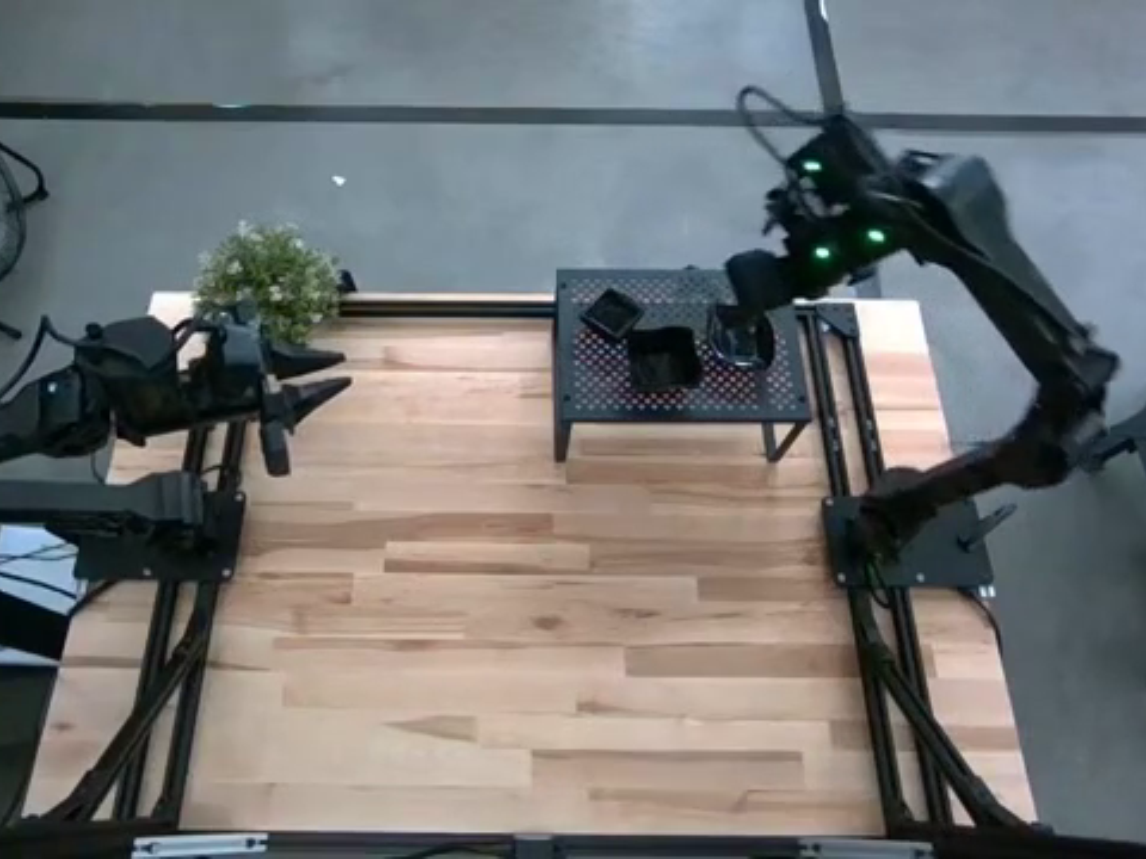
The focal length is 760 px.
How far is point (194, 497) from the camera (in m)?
0.932
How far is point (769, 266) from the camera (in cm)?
74.4
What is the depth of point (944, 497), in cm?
83.2
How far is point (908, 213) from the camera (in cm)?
61.5
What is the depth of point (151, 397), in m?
0.656
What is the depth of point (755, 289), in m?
0.731
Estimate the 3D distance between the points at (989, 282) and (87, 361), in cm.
74.2
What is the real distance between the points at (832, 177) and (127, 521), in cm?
83.8
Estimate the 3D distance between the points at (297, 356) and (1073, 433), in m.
0.718
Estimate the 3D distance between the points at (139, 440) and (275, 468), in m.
0.143
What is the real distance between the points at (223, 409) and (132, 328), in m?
0.113
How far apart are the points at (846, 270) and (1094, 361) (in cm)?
21.2
